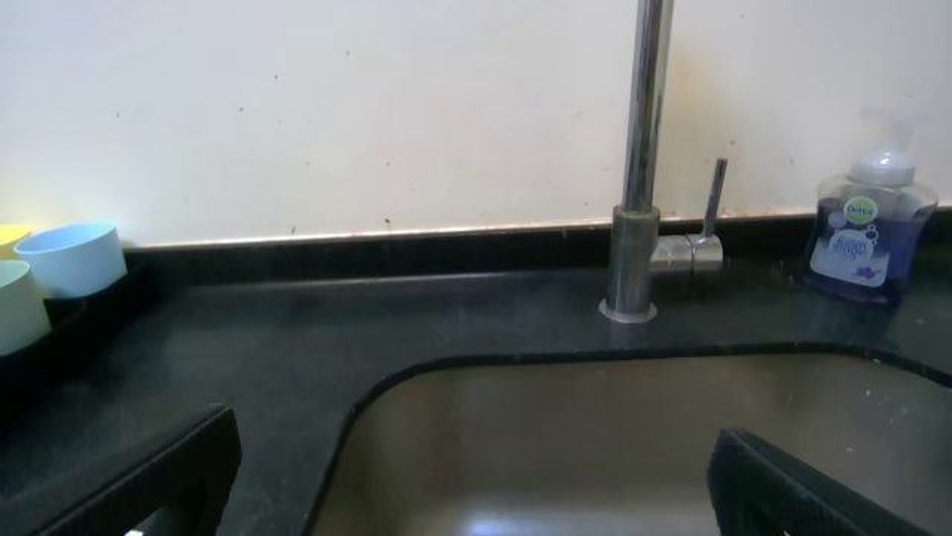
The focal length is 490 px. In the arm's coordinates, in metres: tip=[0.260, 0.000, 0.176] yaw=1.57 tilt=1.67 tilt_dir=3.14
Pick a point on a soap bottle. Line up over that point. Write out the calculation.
Soap bottle: at (872, 224)
Going straight down, the gripper lands: below the image
Offset right in the image ≈ 0.266 m
Offset up in the image ≈ 0.275 m
Image right, in the arm's axes = (cos(yaw), sin(yaw)) = (cos(1.57), sin(1.57)) = (0.001, 1.000)
Image up, in the arm's axes = (-sin(yaw), cos(yaw)) = (-1.000, 0.001)
Move = offset right × image right + offset up × image up = 0.266 × (0.001, 1.000) + 0.275 × (-1.000, 0.001) = (-0.275, 0.266) m
New position = tip + move = (0.260, 0.000) + (-0.275, 0.266) = (-0.015, 0.266) m
Distance to move = √((-0.275)² + 0.266²) = 0.383 m
Lined up already (within 0.02 m)? 0.383 ≥ 0.02, so no
